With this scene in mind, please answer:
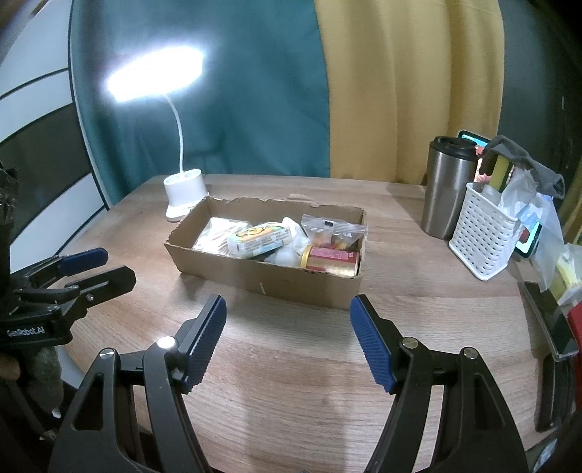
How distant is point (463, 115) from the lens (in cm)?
33.6

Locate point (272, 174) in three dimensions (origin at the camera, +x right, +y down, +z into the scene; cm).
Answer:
(-4.3, -17.1, 57.9)

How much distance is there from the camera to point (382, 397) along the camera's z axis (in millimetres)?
164

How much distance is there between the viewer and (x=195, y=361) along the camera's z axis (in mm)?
69

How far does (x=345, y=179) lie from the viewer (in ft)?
1.755

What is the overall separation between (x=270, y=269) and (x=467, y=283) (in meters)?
0.282

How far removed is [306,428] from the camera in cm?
15.0

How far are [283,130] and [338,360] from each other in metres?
0.480

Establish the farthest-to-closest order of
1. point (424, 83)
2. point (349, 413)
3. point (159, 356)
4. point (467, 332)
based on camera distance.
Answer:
1. point (424, 83)
2. point (467, 332)
3. point (349, 413)
4. point (159, 356)

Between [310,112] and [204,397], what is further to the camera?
[310,112]

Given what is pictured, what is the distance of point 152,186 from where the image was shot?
60.7 centimetres

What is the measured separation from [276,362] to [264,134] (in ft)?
1.592

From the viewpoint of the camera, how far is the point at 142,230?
421mm

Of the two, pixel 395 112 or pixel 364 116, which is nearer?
pixel 395 112

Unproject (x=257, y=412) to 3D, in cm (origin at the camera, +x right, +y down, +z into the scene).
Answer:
(-3.0, 16.5, 16.5)

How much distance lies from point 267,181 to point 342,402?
0.498 m

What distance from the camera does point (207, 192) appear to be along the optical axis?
489 millimetres

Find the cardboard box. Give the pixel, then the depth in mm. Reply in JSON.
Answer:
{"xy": [265, 276], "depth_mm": 244}
